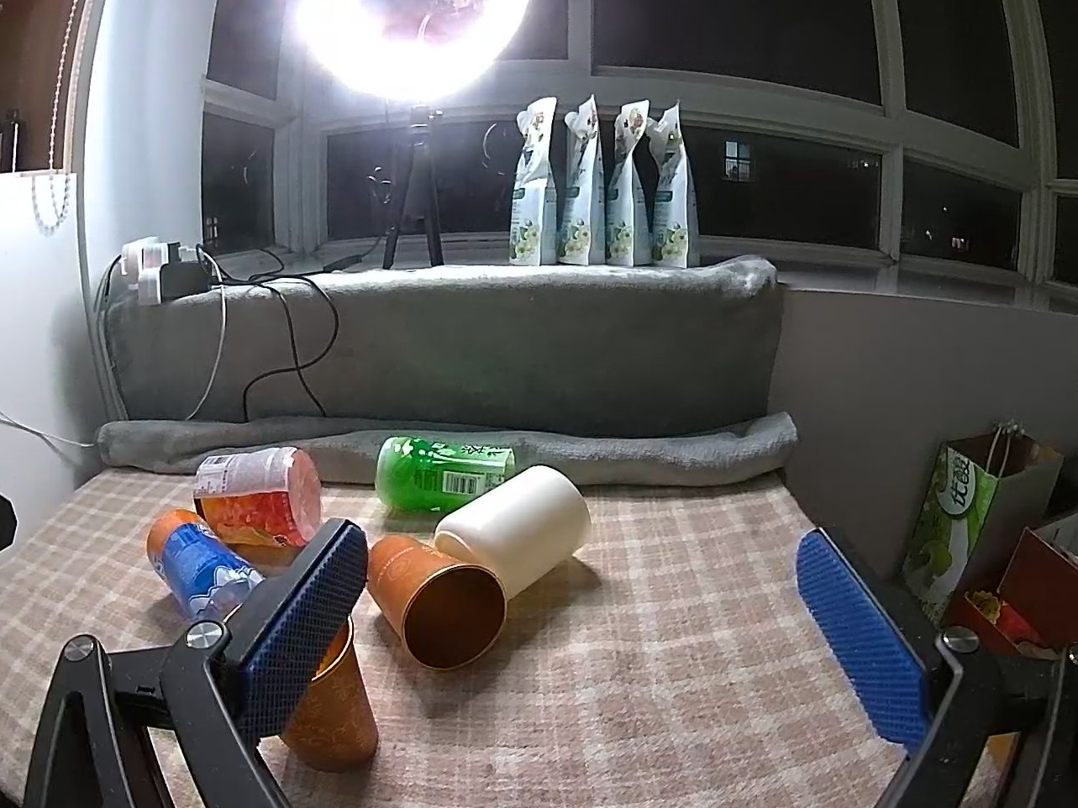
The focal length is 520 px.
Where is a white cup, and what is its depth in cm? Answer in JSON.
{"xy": [526, 525], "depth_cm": 33.6}
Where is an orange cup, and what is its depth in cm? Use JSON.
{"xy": [447, 605], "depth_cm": 31.5}
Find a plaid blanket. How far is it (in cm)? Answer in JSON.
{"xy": [661, 749], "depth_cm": 22.0}
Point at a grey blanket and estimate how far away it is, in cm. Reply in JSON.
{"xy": [344, 445], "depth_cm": 48.5}
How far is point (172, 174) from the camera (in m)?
0.626
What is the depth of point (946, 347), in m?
0.536
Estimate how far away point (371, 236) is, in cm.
126.1
